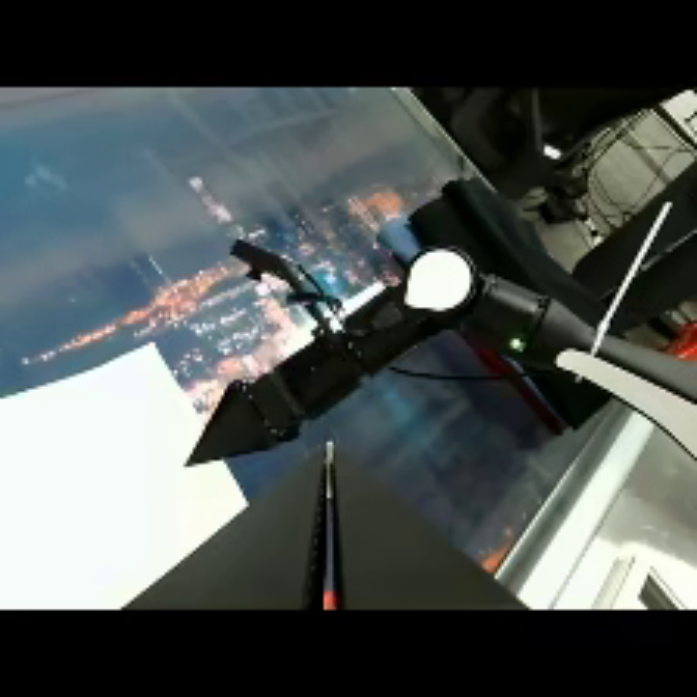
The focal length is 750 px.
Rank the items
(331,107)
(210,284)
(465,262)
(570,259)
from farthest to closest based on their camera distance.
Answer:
(570,259) > (331,107) > (210,284) > (465,262)

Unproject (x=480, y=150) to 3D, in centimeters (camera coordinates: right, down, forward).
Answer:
(44.9, -60.5, 215.4)

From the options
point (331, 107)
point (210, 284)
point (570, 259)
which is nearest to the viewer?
point (210, 284)

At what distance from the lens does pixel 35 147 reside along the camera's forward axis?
73.2 centimetres

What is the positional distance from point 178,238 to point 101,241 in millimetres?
86

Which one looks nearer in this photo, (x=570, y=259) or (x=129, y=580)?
(x=129, y=580)

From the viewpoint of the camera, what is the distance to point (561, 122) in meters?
2.12

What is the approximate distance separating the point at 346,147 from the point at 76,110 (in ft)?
1.24

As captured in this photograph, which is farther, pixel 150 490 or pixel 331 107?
pixel 331 107

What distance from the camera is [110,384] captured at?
64.6cm

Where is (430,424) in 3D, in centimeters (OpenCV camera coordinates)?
(11.9, 7.2, 83.7)

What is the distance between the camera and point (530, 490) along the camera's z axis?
2.866 ft

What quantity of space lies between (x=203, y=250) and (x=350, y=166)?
12.22 inches

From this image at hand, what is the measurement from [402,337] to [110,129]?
45.0 centimetres

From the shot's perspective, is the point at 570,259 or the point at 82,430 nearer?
the point at 82,430

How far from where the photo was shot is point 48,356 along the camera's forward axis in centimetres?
62.6

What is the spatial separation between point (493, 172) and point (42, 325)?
5.801ft

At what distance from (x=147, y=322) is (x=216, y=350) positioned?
71 mm

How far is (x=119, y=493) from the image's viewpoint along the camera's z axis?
0.60 m

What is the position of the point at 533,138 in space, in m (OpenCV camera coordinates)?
(0.567, -0.604, 2.029)

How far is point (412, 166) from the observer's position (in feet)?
3.58

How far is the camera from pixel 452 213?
37.30 inches

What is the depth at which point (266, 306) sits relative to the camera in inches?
31.11
